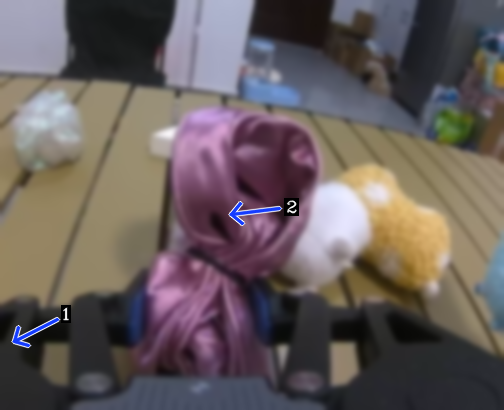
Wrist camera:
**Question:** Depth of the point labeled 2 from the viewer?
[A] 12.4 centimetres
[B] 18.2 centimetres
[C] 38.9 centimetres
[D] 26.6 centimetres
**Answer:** A

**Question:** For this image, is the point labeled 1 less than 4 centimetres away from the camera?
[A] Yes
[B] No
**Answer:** B

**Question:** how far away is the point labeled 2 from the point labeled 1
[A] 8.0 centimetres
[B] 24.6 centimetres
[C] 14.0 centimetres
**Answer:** A

